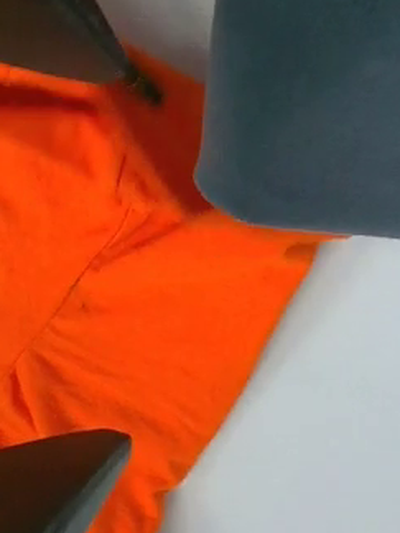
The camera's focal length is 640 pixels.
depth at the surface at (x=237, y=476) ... 34.1 cm
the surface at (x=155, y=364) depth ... 30.4 cm
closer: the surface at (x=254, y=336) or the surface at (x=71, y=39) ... the surface at (x=71, y=39)
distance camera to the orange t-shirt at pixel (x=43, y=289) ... 29.1 cm
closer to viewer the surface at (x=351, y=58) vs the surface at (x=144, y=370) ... the surface at (x=351, y=58)
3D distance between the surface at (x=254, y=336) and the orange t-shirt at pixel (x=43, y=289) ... 9.7 cm
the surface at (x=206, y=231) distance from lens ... 24.6 cm
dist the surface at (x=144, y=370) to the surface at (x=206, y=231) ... 9.4 cm
